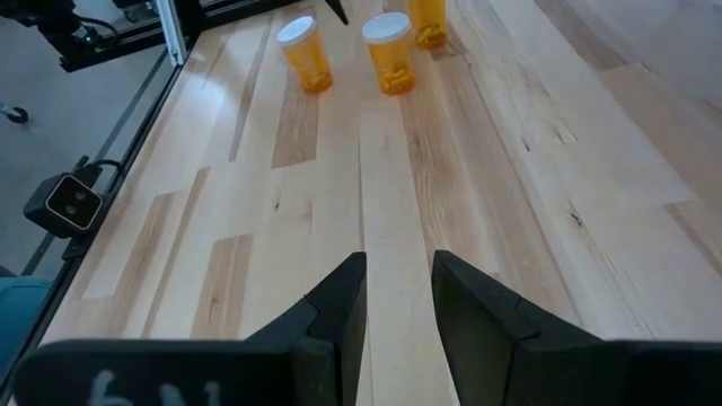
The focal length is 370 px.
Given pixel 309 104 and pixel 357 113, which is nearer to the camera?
pixel 357 113

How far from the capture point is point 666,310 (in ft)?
0.643

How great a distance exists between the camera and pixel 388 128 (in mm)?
352

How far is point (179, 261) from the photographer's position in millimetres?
313

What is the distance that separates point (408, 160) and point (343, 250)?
0.100 meters

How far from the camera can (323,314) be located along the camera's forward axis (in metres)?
0.068

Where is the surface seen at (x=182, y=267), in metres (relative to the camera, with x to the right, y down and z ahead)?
(-0.152, 0.051, 0.308)

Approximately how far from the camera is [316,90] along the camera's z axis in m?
0.423

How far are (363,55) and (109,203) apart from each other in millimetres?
331

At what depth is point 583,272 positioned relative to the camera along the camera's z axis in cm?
22.0

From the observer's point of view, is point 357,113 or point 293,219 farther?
point 357,113

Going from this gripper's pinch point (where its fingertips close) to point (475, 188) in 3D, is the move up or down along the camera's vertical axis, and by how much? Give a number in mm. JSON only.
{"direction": "up", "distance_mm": 33}

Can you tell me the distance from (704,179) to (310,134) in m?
0.314

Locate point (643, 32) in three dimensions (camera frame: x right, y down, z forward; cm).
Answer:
(26.4, -16.5, 34.3)

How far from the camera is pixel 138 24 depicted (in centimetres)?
69.8

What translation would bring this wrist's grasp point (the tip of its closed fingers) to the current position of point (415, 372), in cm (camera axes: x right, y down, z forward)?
(2.0, 7.6, 10.0)

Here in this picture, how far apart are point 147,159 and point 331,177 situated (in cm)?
24.9

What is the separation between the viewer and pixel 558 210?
0.820 feet

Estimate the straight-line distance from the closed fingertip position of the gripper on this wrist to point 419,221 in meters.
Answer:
0.169

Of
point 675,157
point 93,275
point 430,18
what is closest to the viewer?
point 675,157

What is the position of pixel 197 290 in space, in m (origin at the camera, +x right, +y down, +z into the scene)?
(-0.130, 0.065, 0.289)

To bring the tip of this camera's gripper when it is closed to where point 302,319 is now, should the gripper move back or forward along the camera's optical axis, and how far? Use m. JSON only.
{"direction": "back", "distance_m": 0.043}

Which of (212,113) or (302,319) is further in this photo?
(212,113)

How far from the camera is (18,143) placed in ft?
8.564

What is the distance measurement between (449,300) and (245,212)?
27.3 centimetres

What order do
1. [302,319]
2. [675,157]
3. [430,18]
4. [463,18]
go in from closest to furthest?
[302,319] → [675,157] → [430,18] → [463,18]
